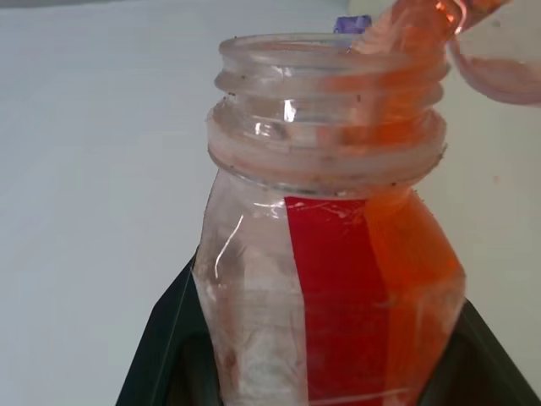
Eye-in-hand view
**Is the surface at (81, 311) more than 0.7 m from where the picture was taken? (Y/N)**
N

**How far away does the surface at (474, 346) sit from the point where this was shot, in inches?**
Its depth is about 2.7 in.

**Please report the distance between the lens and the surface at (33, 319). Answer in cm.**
Roughly 39.9 cm.

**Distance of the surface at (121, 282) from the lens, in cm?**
The surface at (121, 282) sits about 42.6 cm away.

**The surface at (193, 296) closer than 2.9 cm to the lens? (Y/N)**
N

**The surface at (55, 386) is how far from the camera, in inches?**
Close to 14.3 in.

